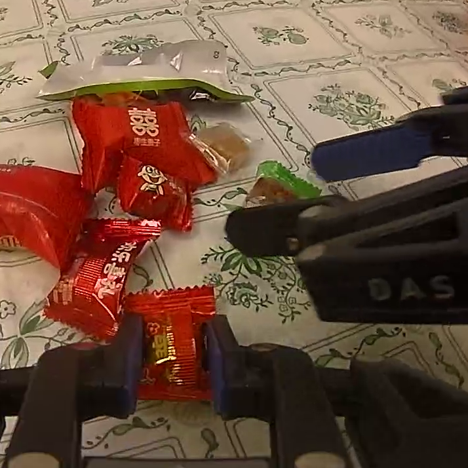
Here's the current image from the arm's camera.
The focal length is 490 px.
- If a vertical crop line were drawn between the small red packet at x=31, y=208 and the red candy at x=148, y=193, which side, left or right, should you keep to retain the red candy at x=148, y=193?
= right
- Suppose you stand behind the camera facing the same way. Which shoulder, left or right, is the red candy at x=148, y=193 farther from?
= right
